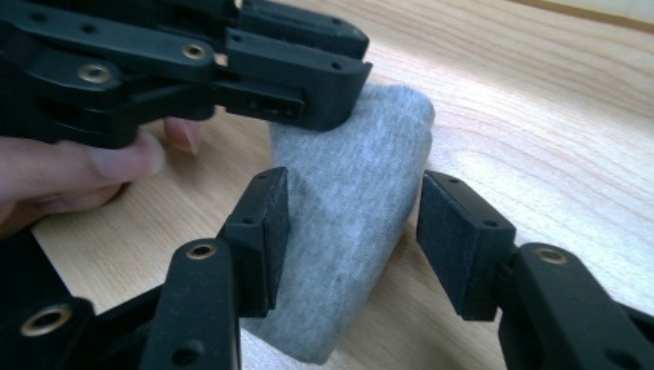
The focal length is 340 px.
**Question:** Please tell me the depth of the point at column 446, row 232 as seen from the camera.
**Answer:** About 3 inches.

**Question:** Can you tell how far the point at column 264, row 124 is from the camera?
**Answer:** About 6 inches.

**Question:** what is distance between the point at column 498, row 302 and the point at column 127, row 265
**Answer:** About 6 inches.

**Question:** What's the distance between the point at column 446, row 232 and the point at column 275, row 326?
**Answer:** About 2 inches.

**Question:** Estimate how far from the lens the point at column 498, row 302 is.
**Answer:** About 3 inches.

